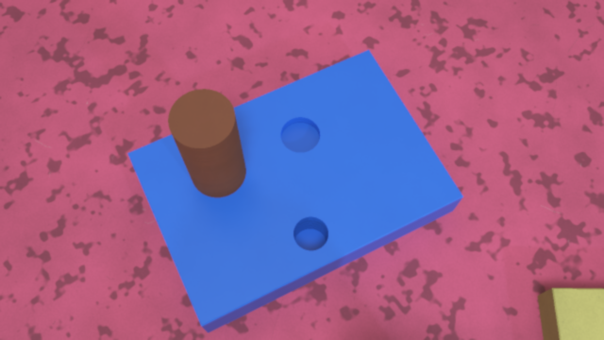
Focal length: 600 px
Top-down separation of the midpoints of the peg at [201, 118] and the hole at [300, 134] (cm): 4cm
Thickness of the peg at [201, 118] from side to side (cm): 3cm
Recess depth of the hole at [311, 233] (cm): 2cm
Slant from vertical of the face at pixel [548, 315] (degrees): 0 deg
